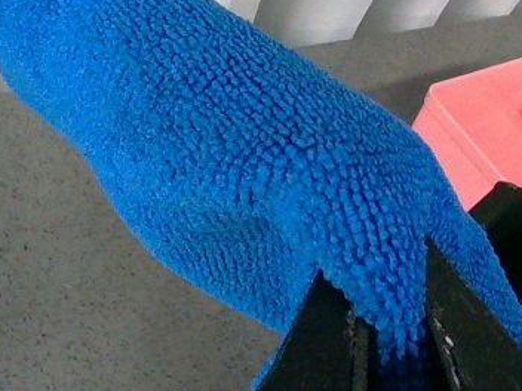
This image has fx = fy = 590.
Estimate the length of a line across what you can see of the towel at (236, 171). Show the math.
Physical size: about 5.0 cm
Opposite edges: (155, 257), (329, 74)
Size in the image = sqrt((329 - 155)^2 + (257 - 74)^2) = 253 px
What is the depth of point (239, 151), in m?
0.096
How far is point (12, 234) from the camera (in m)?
0.427
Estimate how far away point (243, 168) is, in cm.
9.4
